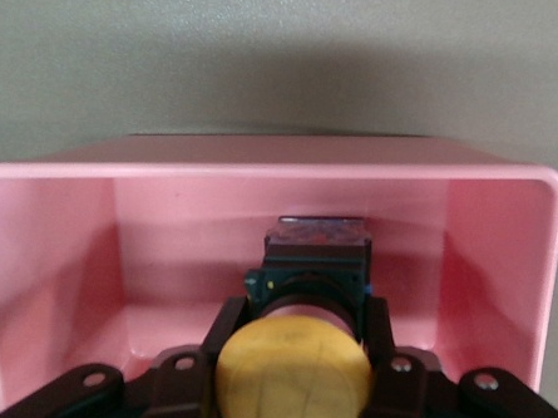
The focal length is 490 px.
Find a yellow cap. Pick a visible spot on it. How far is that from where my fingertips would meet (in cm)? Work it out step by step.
Where the fingertips would meet: at (308, 328), depth ~ 16.4 cm
Yellow cap: at (291, 374), depth ~ 11.2 cm
Ahead = object depth - fingertip depth = 11.2 - 16.4 = -5.2 cm
Right of the fingertips ~ -0.1 cm
Down from the fingertips ~ -0.8 cm
Straight-line distance = sqrt(ahead**2 + right**2 + down**2) = sqrt((-5.2)**2 + (-0.1)**2 + (-0.8)**2) = 5.3 cm
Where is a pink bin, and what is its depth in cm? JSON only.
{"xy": [107, 250], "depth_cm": 17.3}
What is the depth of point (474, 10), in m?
0.176
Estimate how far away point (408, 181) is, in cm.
18.6
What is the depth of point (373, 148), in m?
0.147
